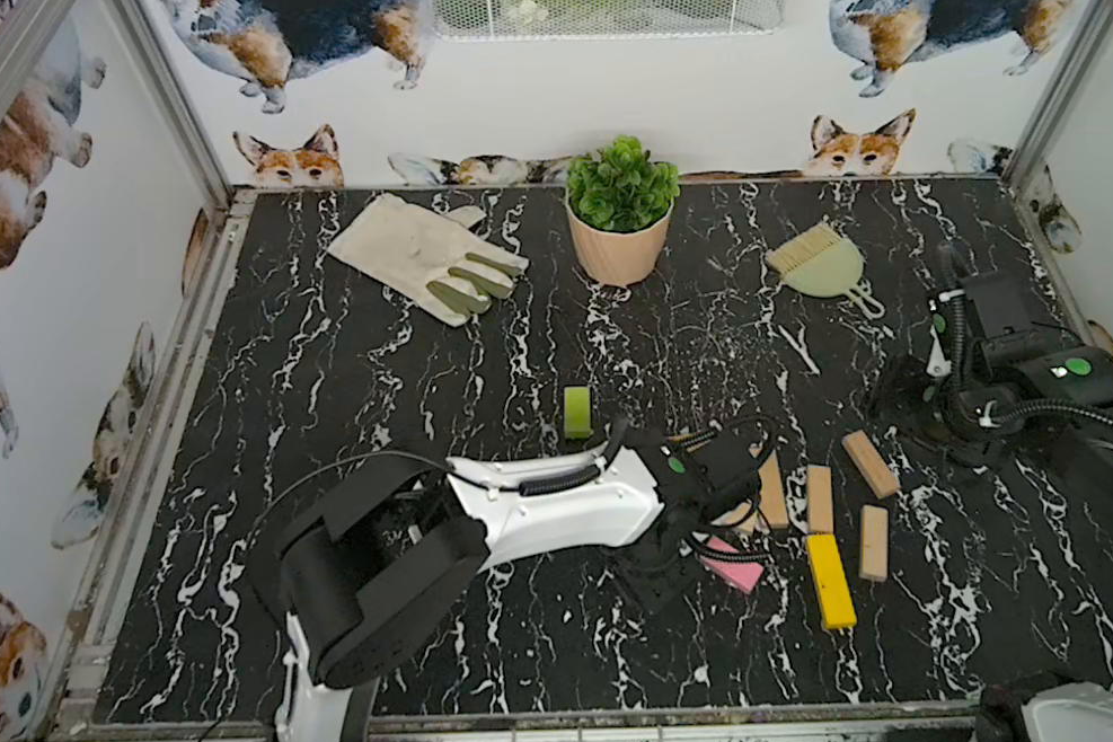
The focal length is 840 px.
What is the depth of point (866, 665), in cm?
82.1
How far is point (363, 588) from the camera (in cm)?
48.7
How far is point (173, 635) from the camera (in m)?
0.844
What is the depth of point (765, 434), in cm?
98.3
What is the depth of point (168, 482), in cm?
95.1
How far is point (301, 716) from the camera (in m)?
0.576
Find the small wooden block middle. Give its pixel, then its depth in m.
(819, 480), 0.935 m
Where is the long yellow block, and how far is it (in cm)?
(835, 602), 85.2 cm
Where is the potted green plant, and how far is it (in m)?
(619, 201), 1.036 m
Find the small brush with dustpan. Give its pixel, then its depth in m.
(821, 262), 1.142 m
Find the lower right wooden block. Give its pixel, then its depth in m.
(876, 520), 0.908 m
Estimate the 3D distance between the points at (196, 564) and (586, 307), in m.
0.532
